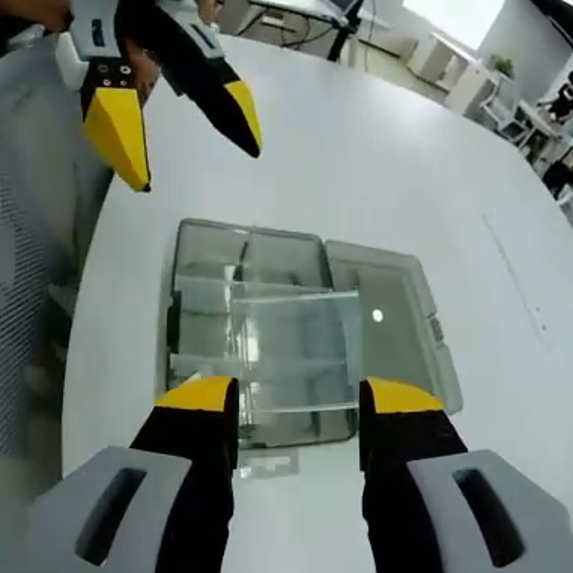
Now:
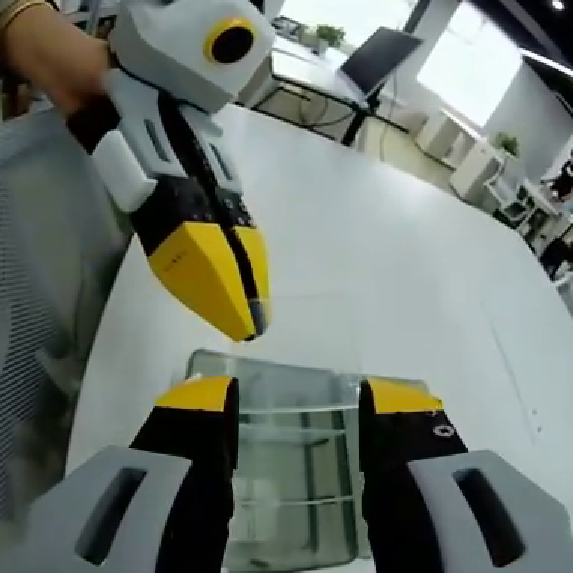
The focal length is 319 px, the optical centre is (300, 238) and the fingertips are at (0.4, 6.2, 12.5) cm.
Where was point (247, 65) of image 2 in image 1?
out of view
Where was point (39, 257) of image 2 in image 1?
[37, 172]
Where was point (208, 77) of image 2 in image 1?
out of view
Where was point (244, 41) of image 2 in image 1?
out of view
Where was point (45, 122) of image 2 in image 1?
[33, 50]
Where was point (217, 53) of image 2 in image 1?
out of view
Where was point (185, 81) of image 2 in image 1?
out of view
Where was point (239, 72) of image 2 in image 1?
out of view
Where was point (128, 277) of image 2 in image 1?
[120, 183]
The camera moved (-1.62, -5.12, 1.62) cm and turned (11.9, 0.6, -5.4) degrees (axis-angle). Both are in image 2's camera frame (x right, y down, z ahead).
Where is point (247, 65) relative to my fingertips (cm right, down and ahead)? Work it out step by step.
In image 1: out of view, so can't triangulate
Depth ≈ 15.3 cm
Right of the camera ≈ -2.9 cm
Down from the camera ≈ -9.4 cm
Offset = (right, down, depth) - fingertips = (-2.9, -9.4, 15.3) - (0.4, 6.2, 12.5) = (-3.3, -15.6, 2.8) cm
Between the fingers? no
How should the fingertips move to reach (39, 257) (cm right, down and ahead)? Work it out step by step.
In image 1: (37, 172)
Lens distortion: too large to triangulate
Depth ≈ 19.0 cm
Right of the camera ≈ -20.7 cm
Down from the camera ≈ 1.6 cm
Offset = (right, down, depth) - fingertips = (-20.7, 1.6, 19.0) - (0.4, 6.2, 12.5) = (-21.1, -4.6, 6.5) cm
Between the fingers? no
